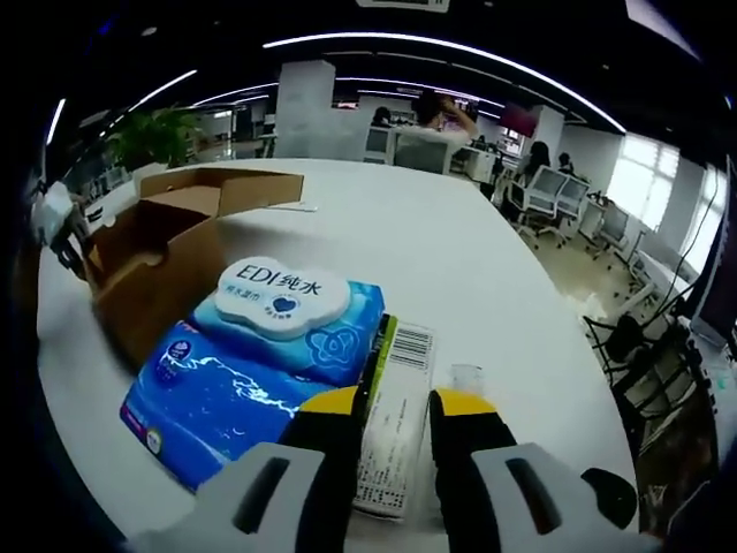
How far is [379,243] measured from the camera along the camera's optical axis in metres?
0.395

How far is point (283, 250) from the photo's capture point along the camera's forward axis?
12.69 inches

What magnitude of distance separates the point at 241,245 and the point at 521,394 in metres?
0.406

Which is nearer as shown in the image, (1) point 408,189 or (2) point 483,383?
(2) point 483,383

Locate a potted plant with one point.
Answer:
(150, 138)

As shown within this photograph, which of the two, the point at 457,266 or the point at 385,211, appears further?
the point at 385,211

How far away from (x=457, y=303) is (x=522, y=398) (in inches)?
5.87

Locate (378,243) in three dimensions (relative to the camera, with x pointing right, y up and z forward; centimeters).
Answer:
(-1.1, 6.1, 39.4)

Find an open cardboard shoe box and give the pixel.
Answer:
(161, 259)

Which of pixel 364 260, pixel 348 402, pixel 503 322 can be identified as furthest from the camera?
pixel 364 260

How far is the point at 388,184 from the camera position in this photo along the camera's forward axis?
2.444 feet

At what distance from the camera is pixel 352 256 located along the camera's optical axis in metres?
0.348

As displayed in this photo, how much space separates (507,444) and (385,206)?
21.46 inches

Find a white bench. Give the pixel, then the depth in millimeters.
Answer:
(461, 277), 367 millimeters

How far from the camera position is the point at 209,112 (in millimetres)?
3349

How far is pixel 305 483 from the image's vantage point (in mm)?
44

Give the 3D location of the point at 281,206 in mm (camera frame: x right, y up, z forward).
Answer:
(-210, 151, 445)

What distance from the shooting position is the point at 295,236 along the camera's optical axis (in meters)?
0.359

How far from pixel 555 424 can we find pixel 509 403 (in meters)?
0.067

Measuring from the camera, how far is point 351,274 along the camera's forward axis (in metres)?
0.311
